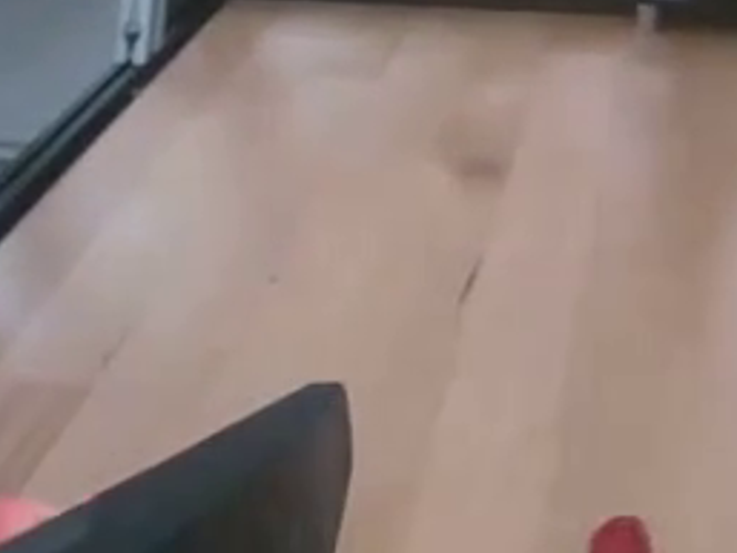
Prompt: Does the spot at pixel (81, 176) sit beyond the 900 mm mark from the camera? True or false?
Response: False

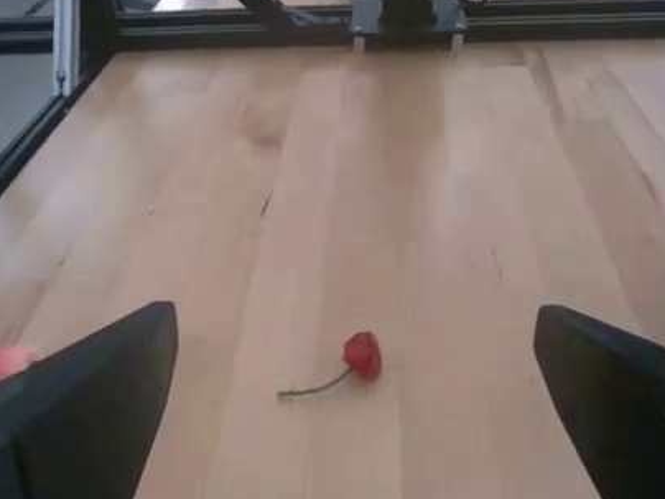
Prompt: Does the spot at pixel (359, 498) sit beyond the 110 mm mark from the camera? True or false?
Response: True

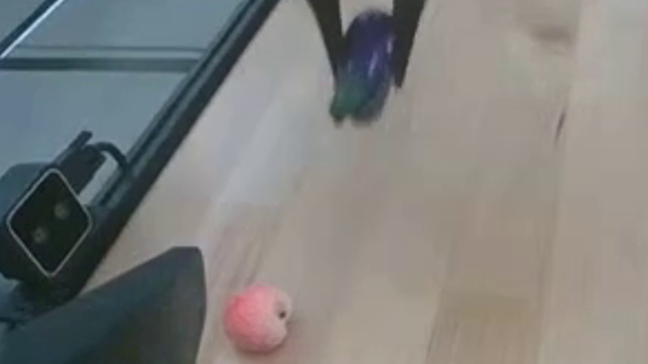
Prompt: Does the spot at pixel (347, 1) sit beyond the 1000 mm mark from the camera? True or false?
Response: False

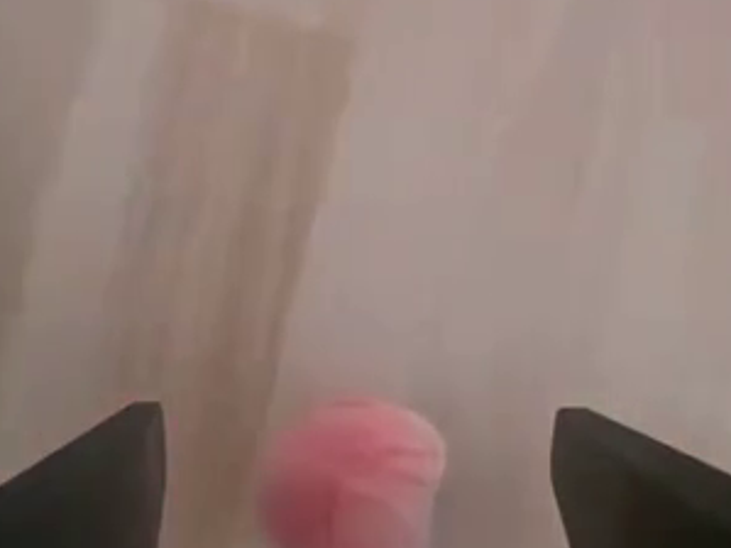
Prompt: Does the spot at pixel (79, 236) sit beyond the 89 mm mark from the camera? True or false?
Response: True

